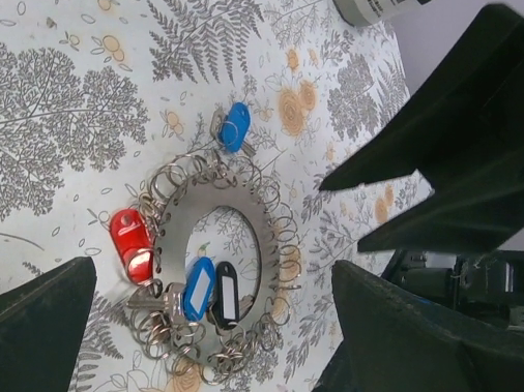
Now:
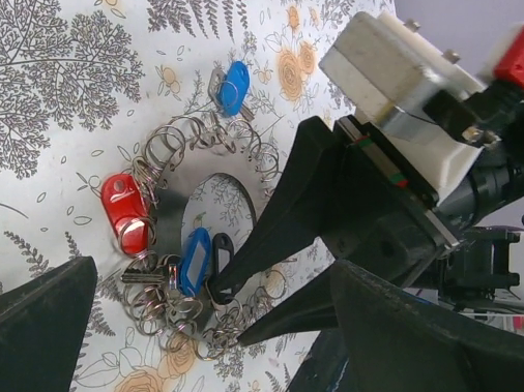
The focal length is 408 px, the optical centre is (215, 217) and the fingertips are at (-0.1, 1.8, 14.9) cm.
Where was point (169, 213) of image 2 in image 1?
[173, 244]
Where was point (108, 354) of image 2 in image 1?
[116, 375]
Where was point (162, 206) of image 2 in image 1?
[166, 238]
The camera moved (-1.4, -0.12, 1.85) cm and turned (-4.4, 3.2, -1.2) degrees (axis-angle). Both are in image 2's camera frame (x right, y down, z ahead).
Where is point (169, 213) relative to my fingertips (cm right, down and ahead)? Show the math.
Same point in image 1: (173, 244)
Lens distortion: small
With the camera's turn undone = (173, 244) rotated by (4.4, -3.2, 1.2) degrees = (150, 212)
Disparity in x = 150 − 169 = -19 px
Pixels from centre = 150 − 215 = -65 px
Depth = (focal length × move right − pixels from centre × move ahead) ÷ disparity = (408 × (-1.4) − (-65) × 1.85) ÷ (-19) = (-571.2 − (-120.25)) ÷ (-19) = -450.95 ÷ (-19) = 23.7 cm
Right of the camera = (x − centre x) × depth ÷ focal length = (169 − 215) × 23.7 ÷ 408 = -2.7 cm
Down from the camera = (y − centre y) × depth ÷ focal length = (213 − 217) × 23.7 ÷ 408 = -0.2 cm
Offset = (right, down, depth) − fingertips = (-2.7, -0.2, 23.7) − (-0.1, 1.8, 14.9) = (-2.6, -2.0, 8.8) cm
Between the fingers? no
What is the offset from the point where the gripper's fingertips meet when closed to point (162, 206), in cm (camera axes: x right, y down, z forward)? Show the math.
Same point in image 1: (166, 238)
Lens distortion: small
With the camera's turn undone = (166, 238) rotated by (4.4, -3.2, 1.2) degrees = (143, 205)
Disparity in x = 143 − 162 = -19 px
Pixels from centre = 143 − 215 = -72 px
Depth = (focal length × move right − pixels from centre × move ahead) ÷ disparity = (408 × (-1.4) − (-72) × 1.85) ÷ (-19) = (-571.2 − (-133.2)) ÷ (-19) = -438 ÷ (-19) = 23.1 cm
Right of the camera = (x − centre x) × depth ÷ focal length = (162 − 215) × 23.1 ÷ 408 = -3.0 cm
Down from the camera = (y − centre y) × depth ÷ focal length = (206 − 217) × 23.1 ÷ 408 = -0.6 cm
Offset = (right, down, depth) − fingertips = (-3.0, -0.6, 23.1) − (-0.1, 1.8, 14.9) = (-2.9, -2.4, 8.2) cm
Between the fingers? no
